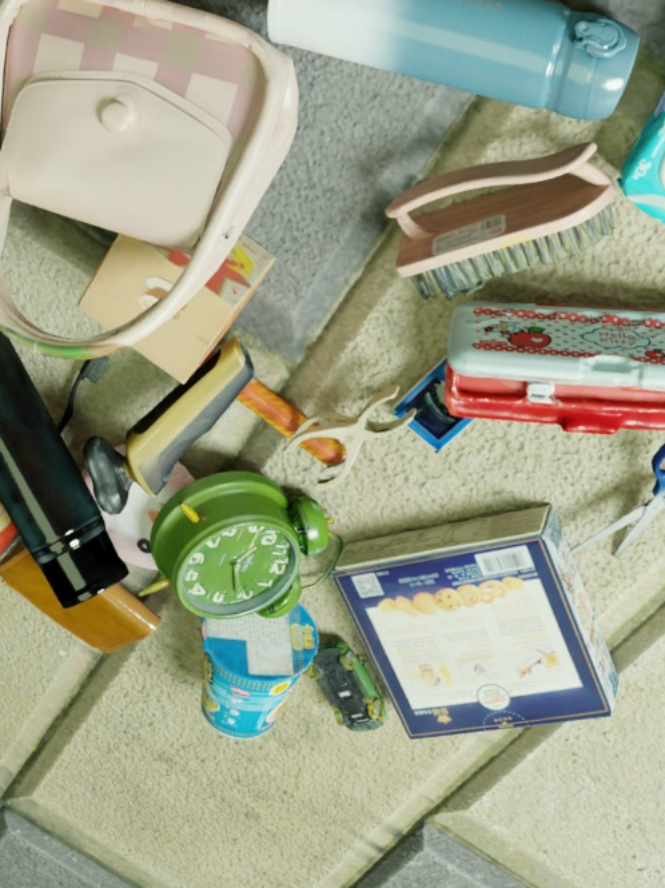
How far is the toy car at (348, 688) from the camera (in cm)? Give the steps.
Endpoints: (321, 634), (376, 728)
Physical size ≈ 9.4 cm
Size in pixels = √((376 - 321)² + (728 - 634)²) = 109 px
Focal length ≈ 1230 px
Depth = focal length · physical size / size in pixels = 1230 · 9.4 / 109 = 106.1 cm
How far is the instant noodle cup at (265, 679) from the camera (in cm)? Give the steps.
Endpoints: (257, 614), (257, 737)
Physical size ≈ 10.5 cm
Size in pixels = 737 - 614 = 123 px
Depth = focal length · physical size / size in pixels = 1230 · 10.5 / 123 = 105.0 cm
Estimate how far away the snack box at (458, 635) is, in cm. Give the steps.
Endpoints: (363, 648), (590, 602)
Physical size ≈ 18.5 cm
Size in pixels = √((590 - 363)² + (648 - 602)²) = 232 px
Depth = focal length · physical size / size in pixels = 1230 · 18.5 / 232 = 98.1 cm
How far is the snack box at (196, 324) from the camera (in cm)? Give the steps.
Endpoints: (244, 235), (152, 363)
Physical size ≈ 11.1 cm
Size in pixels = √((244 - 152)² + (363 - 235)²) = 158 px
Depth = focal length · physical size / size in pixels = 1230 · 11.1 / 158 = 86.4 cm
